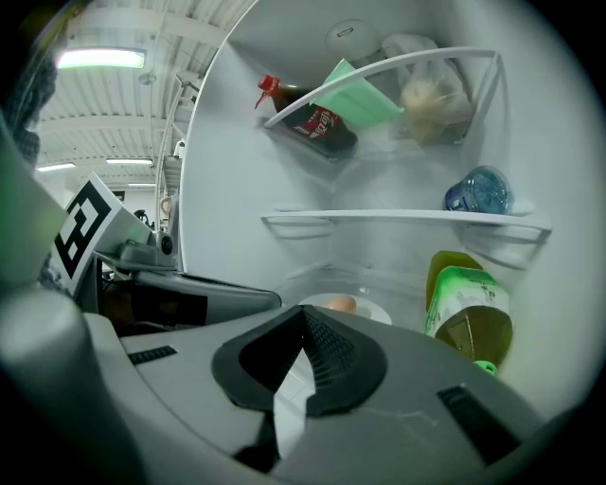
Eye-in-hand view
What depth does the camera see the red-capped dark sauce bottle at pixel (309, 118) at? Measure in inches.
~9.6 in.
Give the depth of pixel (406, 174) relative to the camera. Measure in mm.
~321 mm.
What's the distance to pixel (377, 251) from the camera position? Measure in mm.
~400 mm.
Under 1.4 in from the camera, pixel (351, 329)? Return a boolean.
False
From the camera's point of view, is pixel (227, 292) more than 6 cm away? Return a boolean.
True
